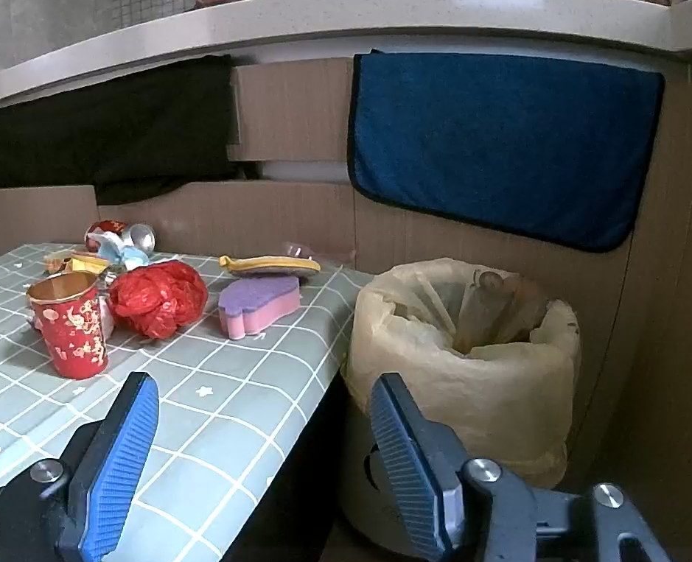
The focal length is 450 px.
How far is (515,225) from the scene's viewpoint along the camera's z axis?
1.667 ft

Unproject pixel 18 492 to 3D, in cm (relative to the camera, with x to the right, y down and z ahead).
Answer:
(-5.6, 3.9, 5.9)

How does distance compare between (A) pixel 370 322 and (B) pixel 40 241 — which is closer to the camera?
(A) pixel 370 322

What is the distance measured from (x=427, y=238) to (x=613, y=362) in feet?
1.039

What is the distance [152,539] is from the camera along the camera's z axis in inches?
8.05

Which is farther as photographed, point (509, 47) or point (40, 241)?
point (40, 241)

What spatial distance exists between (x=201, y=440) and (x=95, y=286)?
156 mm

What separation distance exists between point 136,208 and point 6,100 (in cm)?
39.7

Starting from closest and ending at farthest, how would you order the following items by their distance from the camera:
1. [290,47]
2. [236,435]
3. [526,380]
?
[236,435]
[526,380]
[290,47]

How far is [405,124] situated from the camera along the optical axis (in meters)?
0.497

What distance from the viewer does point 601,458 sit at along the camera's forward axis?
58.4 cm

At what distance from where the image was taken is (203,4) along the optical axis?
100.9cm

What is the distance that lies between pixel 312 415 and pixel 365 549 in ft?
0.776

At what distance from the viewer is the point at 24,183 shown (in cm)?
69.4

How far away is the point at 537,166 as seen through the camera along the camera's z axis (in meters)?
0.474

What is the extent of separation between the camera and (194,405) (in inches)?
12.77

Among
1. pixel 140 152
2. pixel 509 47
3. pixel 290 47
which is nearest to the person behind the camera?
pixel 509 47

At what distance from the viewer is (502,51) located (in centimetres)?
45.0

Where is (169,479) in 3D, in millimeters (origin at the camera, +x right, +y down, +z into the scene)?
(-105, 126, 249)

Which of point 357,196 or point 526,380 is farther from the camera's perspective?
point 357,196

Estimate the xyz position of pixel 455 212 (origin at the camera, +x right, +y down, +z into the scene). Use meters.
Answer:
(0.130, -0.079, 0.523)

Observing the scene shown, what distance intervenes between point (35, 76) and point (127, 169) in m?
0.260

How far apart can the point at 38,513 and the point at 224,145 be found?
557 mm
